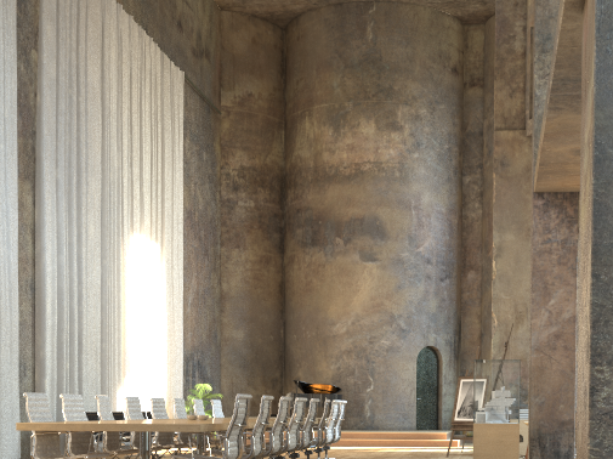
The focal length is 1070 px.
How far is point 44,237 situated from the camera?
18.1m

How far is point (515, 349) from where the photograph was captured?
837 inches

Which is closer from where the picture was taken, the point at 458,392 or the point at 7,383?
the point at 7,383

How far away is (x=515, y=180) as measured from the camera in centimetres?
2182

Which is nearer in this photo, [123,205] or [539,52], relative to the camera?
[539,52]

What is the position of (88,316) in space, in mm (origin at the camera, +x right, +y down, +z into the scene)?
(-3932, 1570, 19610)

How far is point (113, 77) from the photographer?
21706 mm

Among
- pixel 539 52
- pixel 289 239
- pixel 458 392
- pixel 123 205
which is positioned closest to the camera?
pixel 539 52

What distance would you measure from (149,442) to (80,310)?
32.4ft

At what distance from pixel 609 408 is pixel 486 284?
22973 millimetres

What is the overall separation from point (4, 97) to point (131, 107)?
567 centimetres

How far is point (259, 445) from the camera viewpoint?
10397 millimetres

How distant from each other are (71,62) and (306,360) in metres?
12.0

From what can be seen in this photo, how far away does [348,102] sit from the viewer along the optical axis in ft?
96.6

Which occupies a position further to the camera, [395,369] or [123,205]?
[395,369]

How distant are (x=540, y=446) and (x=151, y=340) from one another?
11031 mm

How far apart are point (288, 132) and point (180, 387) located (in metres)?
9.09

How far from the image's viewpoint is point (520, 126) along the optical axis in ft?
72.4

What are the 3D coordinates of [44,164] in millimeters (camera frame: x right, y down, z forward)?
(-4245, -989, 18285)

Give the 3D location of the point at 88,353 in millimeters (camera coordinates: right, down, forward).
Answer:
(-3946, 2237, 19511)

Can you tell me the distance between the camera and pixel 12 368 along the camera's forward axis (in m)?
16.6

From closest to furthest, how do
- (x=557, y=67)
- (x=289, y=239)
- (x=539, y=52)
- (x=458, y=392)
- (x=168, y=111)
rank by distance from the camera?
(x=557, y=67), (x=539, y=52), (x=458, y=392), (x=168, y=111), (x=289, y=239)

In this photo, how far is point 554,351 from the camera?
1437 cm
